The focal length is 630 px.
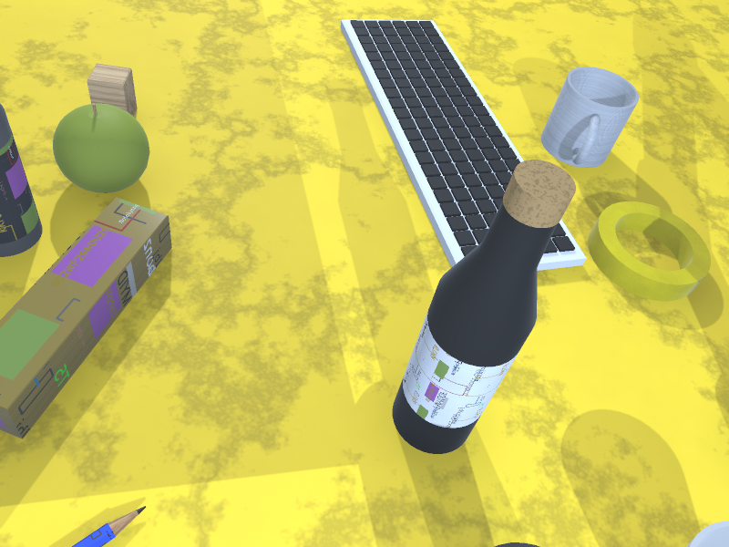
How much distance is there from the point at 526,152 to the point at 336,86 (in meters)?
0.231

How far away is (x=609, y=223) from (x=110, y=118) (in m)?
0.463

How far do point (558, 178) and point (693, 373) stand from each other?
327 millimetres

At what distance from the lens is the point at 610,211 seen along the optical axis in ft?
2.046

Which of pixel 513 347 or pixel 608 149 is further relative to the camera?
pixel 608 149

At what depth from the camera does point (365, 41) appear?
0.780 m

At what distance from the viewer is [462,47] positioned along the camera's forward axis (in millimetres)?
842

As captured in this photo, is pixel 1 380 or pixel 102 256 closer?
pixel 1 380

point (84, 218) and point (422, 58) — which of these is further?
point (422, 58)

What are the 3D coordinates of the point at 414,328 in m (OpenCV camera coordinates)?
(0.041, 0.045, 0.521)

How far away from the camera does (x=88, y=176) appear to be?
0.526 metres

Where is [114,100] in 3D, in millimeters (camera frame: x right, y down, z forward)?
(-241, -166, 609)

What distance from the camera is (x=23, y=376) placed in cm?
39.9

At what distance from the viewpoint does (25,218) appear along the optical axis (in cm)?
49.5

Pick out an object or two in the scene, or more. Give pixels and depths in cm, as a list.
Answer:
- keyboard (443, 133): 67.8 cm
- box (75, 308): 43.8 cm
- block (113, 87): 59.7 cm

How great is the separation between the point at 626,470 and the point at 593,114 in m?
0.366

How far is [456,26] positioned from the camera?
87.7 cm

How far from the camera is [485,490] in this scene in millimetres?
438
